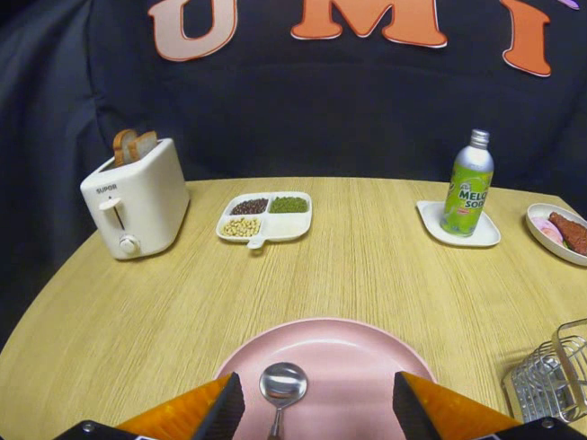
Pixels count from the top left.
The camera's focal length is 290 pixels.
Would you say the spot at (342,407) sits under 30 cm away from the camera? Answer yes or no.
yes
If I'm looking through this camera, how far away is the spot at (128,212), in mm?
approximately 379 mm
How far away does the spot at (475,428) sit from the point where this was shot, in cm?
approximately 6.2 cm
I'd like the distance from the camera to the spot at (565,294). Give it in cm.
approximately 27.4 cm
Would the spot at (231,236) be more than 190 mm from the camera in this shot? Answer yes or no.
yes
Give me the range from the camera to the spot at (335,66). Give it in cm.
approximately 58.6 cm
